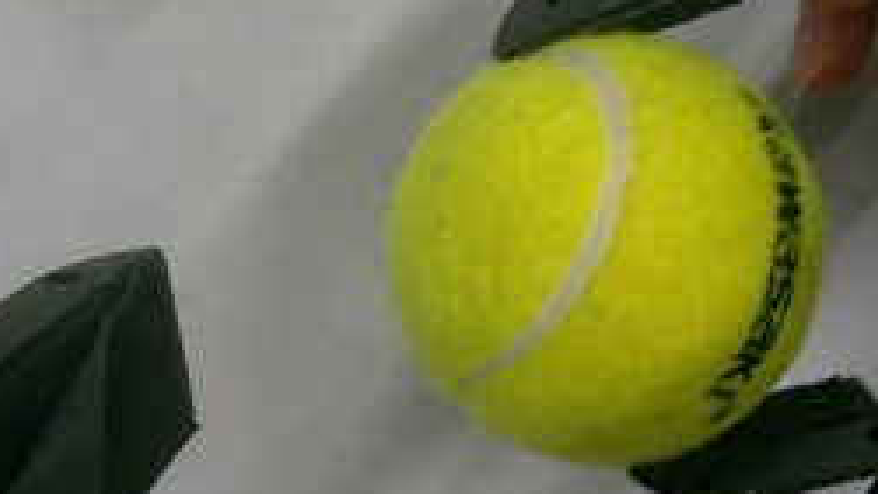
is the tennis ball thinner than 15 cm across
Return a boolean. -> True
